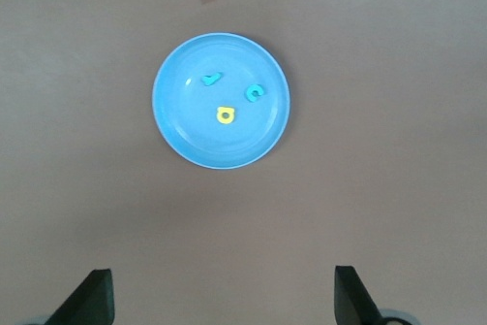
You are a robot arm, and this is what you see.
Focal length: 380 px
the blue plate at pixel x=220, y=91 width: 7.8 inches
